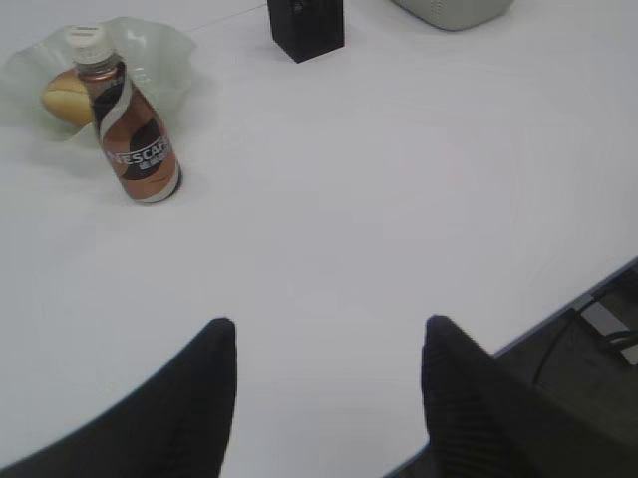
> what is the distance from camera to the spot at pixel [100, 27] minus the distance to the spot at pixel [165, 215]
-9.9 centimetres
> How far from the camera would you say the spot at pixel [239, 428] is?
33.9 centimetres
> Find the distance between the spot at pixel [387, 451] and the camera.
32.5 centimetres
